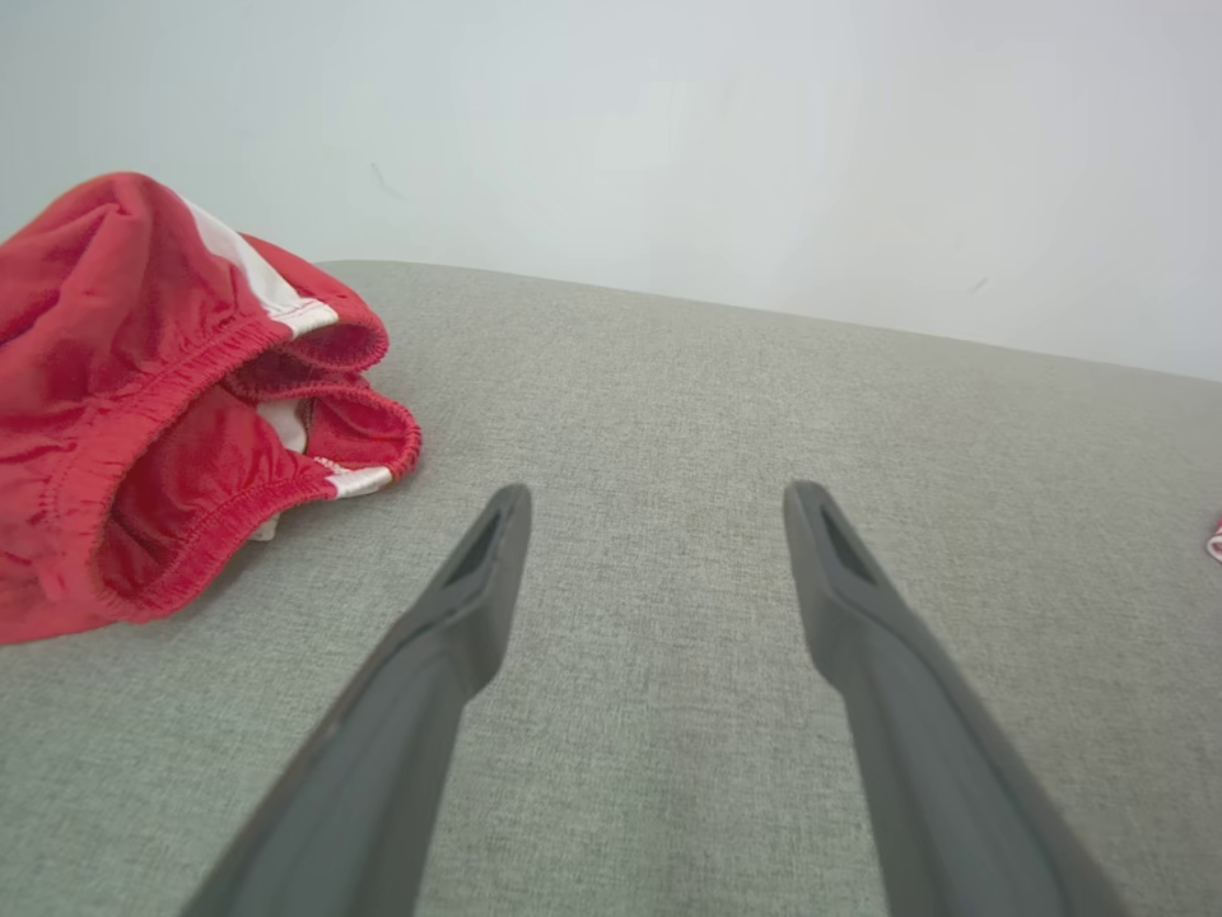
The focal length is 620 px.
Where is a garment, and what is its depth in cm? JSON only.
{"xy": [108, 399], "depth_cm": 17.7}
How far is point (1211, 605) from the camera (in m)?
0.229
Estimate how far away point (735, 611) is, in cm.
20.9
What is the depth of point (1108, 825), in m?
0.168
